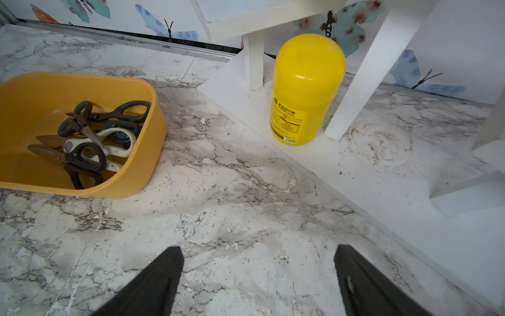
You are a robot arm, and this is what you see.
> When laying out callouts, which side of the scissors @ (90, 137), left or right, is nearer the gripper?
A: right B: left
A
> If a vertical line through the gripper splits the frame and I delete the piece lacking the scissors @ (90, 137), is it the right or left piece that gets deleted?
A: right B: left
A
